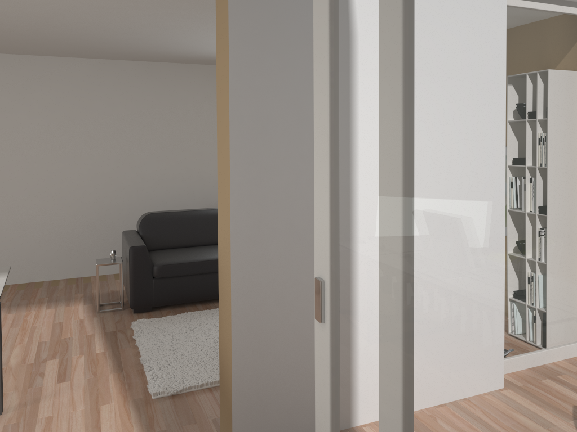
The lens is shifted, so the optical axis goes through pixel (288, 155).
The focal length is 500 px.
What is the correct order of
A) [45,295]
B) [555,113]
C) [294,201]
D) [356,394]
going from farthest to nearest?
[45,295] > [294,201] > [356,394] > [555,113]

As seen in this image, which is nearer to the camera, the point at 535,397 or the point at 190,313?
the point at 535,397

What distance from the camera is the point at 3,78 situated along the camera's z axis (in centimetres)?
559

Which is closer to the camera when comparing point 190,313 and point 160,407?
point 160,407

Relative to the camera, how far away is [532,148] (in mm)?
965

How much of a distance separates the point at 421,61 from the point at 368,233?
555mm

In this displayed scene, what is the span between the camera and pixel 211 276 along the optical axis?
491 cm

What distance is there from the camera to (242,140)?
251 centimetres

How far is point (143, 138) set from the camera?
6.19m

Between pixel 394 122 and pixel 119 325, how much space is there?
151 inches

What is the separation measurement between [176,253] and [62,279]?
1771 millimetres

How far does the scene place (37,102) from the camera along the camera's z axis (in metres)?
5.73

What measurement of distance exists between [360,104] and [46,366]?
10.8 ft

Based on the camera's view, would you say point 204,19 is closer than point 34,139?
Yes

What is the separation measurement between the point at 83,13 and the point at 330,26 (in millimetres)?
2843

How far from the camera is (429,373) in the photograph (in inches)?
49.9

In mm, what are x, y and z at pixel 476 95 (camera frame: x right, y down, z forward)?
(417, -131, 1098)

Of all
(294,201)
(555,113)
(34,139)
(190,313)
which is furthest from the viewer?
(34,139)

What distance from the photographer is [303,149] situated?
8.68ft

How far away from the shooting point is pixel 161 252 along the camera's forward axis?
202 inches

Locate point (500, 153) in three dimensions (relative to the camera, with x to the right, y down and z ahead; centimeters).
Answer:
(44, 0, 104)

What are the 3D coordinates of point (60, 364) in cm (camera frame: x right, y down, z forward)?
(-167, 153, 363)

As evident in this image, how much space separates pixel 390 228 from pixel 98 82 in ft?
17.5
